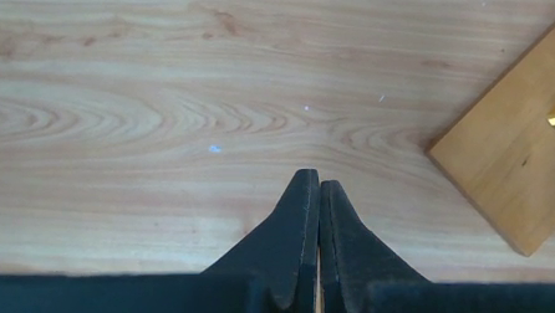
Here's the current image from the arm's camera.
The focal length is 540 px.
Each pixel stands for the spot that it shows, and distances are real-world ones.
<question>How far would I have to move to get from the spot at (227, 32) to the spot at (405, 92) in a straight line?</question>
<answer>approx. 6.2 inches</answer>
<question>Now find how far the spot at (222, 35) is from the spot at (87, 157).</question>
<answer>approx. 5.8 inches</answer>
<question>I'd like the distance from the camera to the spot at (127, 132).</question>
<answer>approx. 17.5 inches</answer>
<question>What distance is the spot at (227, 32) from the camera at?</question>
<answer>approx. 17.6 inches</answer>
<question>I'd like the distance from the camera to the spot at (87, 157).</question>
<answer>approx. 17.5 inches</answer>
